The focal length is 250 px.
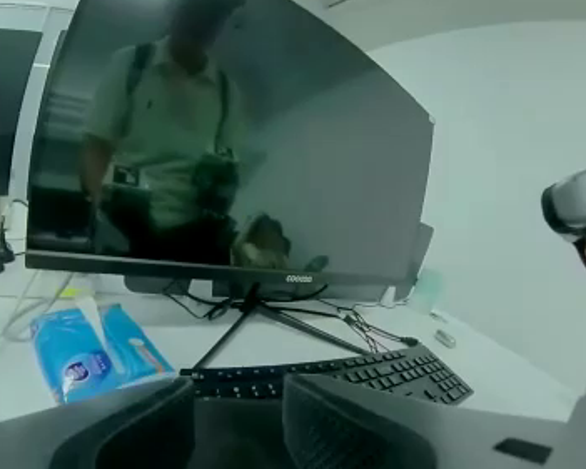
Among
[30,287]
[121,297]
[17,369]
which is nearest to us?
[17,369]

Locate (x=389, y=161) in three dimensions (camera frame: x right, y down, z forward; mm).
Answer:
(164, -123, 420)

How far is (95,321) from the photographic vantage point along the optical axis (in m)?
0.179

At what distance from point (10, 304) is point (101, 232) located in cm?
18.9

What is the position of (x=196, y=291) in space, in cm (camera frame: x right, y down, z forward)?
(-15.8, 9.4, 38.5)

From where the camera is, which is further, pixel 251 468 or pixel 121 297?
pixel 121 297

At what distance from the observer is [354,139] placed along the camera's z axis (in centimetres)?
35.9

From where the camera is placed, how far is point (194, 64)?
0.208 metres

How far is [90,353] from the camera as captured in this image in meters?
0.146

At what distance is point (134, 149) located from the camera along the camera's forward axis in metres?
0.188

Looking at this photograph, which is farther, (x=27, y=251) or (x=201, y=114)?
(x=201, y=114)

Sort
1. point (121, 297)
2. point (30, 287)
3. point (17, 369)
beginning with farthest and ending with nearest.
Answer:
point (121, 297) > point (30, 287) > point (17, 369)

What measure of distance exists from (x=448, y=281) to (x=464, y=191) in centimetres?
55.0

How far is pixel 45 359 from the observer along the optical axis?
12.6 cm

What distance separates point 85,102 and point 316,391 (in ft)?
0.846

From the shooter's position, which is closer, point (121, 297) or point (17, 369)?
point (17, 369)

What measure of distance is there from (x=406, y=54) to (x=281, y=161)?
240.5 cm

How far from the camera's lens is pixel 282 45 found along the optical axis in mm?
264

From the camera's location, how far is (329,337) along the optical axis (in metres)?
0.405

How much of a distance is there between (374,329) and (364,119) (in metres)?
0.404

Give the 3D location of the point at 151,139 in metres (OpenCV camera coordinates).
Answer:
(-0.124, -0.089, 0.196)

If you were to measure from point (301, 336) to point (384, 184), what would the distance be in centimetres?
28.4

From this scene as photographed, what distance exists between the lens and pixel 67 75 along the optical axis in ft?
0.458
